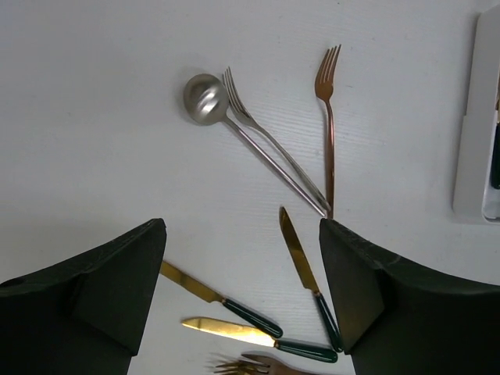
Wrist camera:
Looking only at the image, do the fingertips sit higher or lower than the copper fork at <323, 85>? Lower.
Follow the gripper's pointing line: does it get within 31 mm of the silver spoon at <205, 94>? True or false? False.
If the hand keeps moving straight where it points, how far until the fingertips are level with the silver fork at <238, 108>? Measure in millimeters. 198
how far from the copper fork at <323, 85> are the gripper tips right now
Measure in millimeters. 259
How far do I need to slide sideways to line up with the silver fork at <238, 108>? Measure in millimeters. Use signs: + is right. -8
